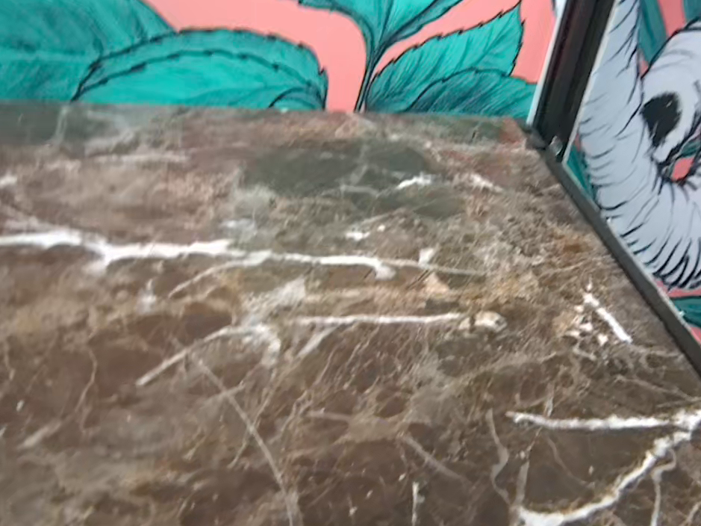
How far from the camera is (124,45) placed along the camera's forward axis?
0.420 meters

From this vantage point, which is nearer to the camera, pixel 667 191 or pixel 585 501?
pixel 585 501

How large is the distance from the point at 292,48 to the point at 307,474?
0.326m

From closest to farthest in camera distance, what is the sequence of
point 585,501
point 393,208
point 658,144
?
point 585,501, point 393,208, point 658,144

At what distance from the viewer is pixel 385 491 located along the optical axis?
0.635 ft

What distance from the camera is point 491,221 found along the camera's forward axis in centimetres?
32.3

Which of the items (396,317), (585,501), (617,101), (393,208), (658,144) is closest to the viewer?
(585,501)

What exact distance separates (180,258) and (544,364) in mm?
193

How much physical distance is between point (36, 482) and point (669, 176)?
0.397 m

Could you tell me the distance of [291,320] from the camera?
0.259m

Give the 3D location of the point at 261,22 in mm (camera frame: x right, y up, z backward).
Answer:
(-57, 163, -417)

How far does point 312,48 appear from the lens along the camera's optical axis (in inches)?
16.94

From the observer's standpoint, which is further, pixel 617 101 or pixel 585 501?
pixel 617 101

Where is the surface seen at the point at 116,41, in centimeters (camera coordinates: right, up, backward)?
(-15.1, 14.0, -41.8)

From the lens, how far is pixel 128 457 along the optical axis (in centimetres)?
20.8

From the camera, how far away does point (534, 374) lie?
0.233 metres

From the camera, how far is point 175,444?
0.211 meters

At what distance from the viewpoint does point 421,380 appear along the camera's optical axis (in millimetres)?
232

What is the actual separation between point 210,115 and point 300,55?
9.0cm

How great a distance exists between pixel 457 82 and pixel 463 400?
319 mm

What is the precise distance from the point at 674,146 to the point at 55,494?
39.7cm

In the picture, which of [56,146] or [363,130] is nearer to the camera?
[56,146]

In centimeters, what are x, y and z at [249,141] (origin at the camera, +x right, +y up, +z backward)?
(-6.1, 7.3, -37.5)
